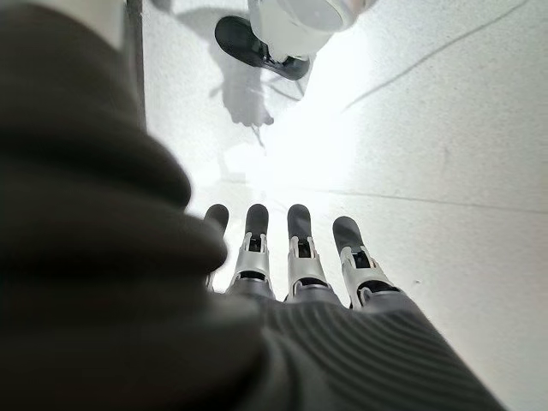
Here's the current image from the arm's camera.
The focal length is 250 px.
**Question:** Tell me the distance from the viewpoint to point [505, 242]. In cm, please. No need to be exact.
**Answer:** approximately 51 centimeters

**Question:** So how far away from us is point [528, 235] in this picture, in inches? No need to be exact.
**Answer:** approximately 19 inches

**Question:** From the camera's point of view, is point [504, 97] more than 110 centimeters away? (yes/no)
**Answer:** no

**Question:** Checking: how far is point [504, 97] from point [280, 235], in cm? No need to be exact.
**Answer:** approximately 47 centimeters

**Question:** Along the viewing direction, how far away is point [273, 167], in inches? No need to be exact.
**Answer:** approximately 21 inches

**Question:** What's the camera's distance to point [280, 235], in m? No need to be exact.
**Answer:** approximately 0.56 meters

